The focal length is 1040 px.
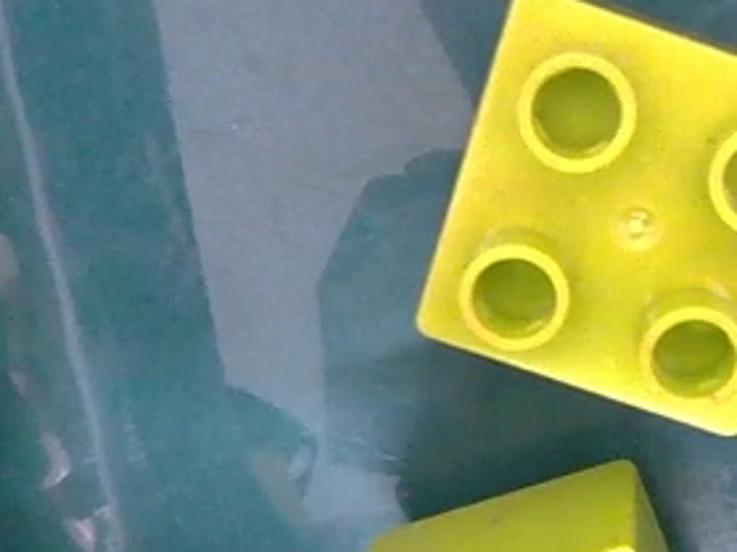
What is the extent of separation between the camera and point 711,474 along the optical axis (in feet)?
0.36

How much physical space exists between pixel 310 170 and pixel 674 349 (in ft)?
0.14

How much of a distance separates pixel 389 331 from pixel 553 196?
1.30 inches

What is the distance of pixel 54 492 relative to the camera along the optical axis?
12.5 cm

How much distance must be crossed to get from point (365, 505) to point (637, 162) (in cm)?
5.7

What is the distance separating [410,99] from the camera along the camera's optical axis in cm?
10.8

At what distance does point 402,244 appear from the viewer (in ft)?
0.37

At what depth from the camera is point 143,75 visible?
11.4 centimetres

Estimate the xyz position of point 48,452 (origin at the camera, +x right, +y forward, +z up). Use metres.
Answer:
(-0.036, 0.124, -0.021)

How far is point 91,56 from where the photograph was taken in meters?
0.12

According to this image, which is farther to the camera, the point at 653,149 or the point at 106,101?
the point at 106,101

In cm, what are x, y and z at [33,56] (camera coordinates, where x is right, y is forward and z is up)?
(-3.4, 11.5, 2.2)

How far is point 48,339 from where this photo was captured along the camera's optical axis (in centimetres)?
12.2

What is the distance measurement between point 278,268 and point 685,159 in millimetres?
49

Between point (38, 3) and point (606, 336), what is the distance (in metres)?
0.07

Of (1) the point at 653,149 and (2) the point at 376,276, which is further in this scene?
(2) the point at 376,276

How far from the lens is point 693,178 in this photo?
3.30 inches

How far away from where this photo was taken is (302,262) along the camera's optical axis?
0.12m

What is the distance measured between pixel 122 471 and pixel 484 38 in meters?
0.07

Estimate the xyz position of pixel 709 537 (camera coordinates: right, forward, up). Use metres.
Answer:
(0.039, 0.113, -0.030)
